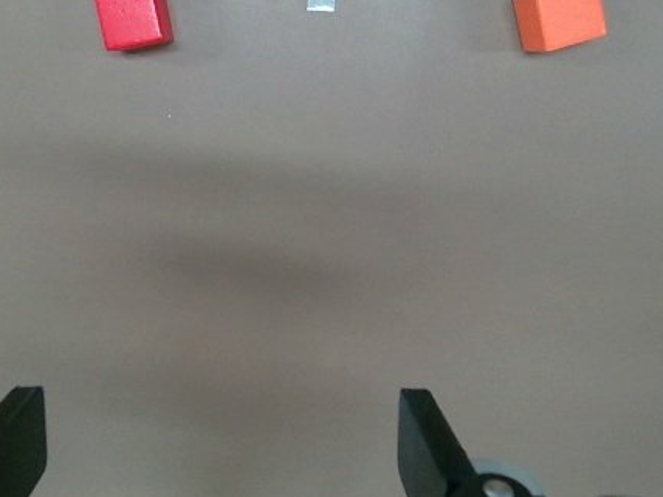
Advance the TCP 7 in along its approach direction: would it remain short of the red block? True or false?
true
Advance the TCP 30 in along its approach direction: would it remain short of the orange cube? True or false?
false
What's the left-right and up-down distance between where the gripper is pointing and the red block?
left by 3.7 in, then up by 6.5 in
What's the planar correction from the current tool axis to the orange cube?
right by 9.8 in, then up by 6.5 in
